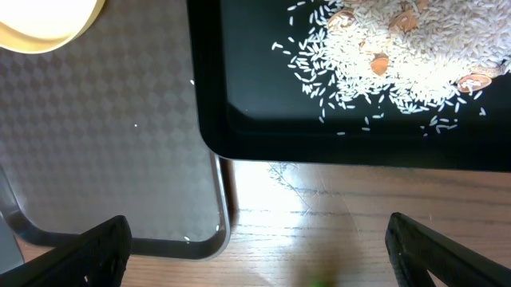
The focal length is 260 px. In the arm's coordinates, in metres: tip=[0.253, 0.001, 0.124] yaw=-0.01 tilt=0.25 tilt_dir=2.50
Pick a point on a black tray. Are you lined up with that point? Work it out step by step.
Black tray: pixel (259, 123)
Where the gripper would land: (284, 143)
Offset right in the picture: about -0.023 m
Offset up in the picture: about 0.013 m
Picture right, in the arm's axes = (cos(yaw), sin(yaw)) = (cos(-0.01), sin(-0.01)) = (1.000, -0.010)
Picture up, in the arm's axes = (-sin(yaw), cos(yaw)) = (0.010, 1.000)
Move = offset right * picture right + offset up * picture up = -0.023 * (1.000, -0.010) + 0.013 * (0.010, 1.000) = (-0.023, 0.013) m
New position = tip + move = (0.253, 0.001) + (-0.023, 0.013) = (0.230, 0.014) m
Distance to move = sqrt((-0.023)^2 + 0.013^2) = 0.026 m
Lined up (within 0.02 m)? 0.026 >= 0.02, so no
